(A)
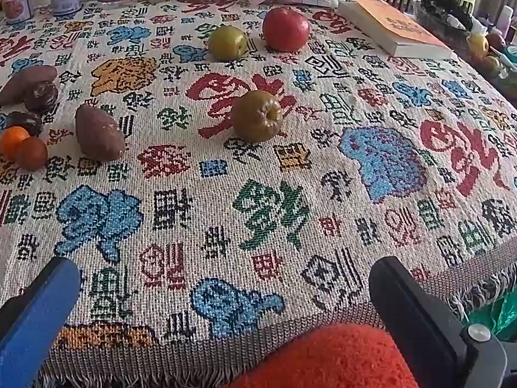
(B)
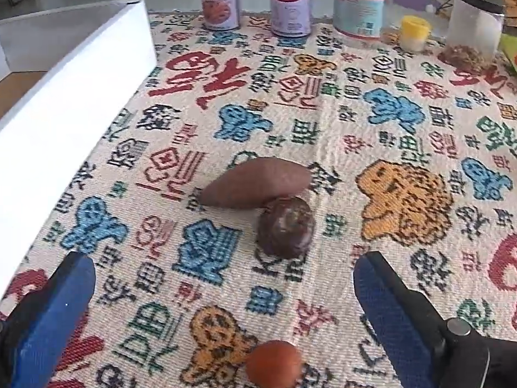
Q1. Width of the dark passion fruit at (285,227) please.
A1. 40 mm

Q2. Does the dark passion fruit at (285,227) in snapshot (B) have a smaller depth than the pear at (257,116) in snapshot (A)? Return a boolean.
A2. True

